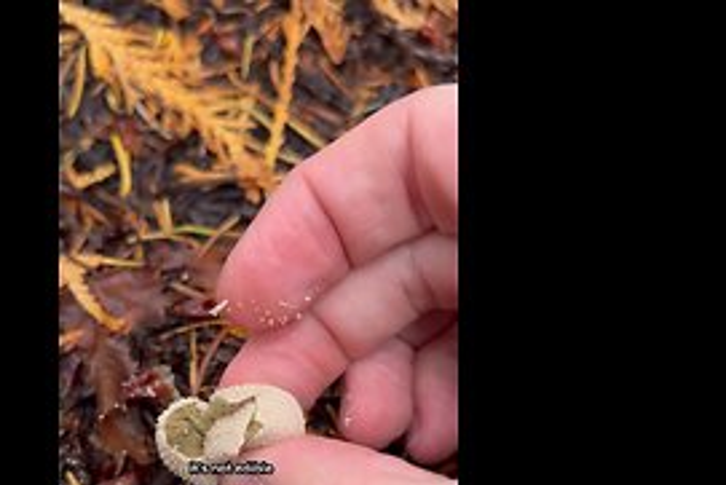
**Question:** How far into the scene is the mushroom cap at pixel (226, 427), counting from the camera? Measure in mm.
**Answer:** 289 mm

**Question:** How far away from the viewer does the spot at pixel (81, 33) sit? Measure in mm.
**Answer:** 317 mm

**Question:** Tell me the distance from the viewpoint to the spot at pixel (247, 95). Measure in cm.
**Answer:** 32.1 cm

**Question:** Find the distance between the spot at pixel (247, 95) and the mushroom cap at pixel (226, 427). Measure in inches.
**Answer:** 2.6 in

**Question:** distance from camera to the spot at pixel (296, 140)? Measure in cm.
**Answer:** 31.8 cm

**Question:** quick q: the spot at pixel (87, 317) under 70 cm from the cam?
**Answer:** Yes

